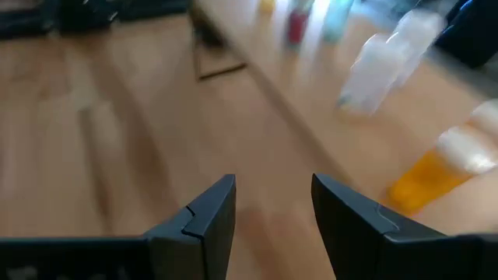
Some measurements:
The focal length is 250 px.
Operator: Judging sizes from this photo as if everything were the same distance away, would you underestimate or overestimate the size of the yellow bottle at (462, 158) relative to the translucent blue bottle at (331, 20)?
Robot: overestimate
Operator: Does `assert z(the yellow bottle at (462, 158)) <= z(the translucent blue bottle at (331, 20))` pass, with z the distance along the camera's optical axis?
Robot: yes
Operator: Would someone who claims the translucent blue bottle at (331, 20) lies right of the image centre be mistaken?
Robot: no
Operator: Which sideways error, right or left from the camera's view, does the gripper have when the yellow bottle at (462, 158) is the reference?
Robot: left
